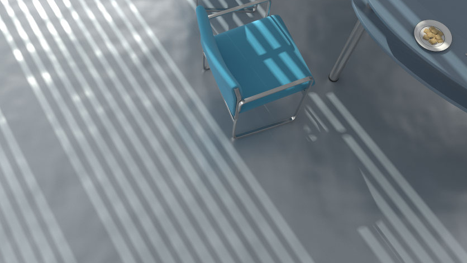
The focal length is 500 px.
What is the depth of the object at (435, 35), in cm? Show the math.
Endpoints: (414, 35), (451, 35)
Physical size ≈ 16.3 cm
Size in the image = 451 - 414 = 37 px
Distance from the camera = focal length * physical size / size in the image = 500 * 16.3 / 37 = 220.3 cm
